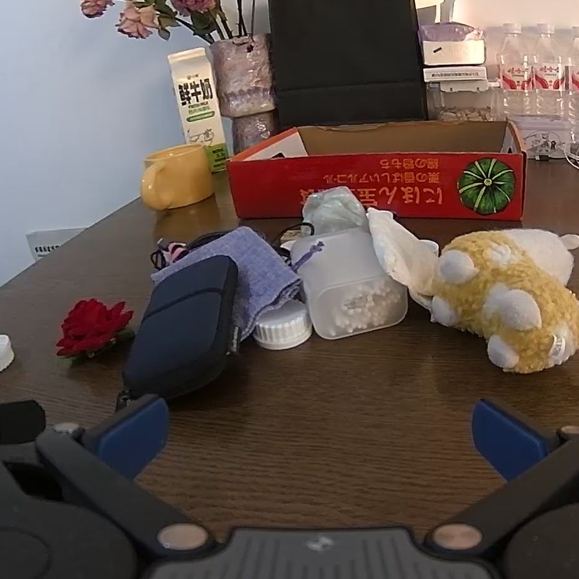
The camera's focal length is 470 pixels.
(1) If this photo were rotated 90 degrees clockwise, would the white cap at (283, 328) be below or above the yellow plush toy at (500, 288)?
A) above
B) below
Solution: A
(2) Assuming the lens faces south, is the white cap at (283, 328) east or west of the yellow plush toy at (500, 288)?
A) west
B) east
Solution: B
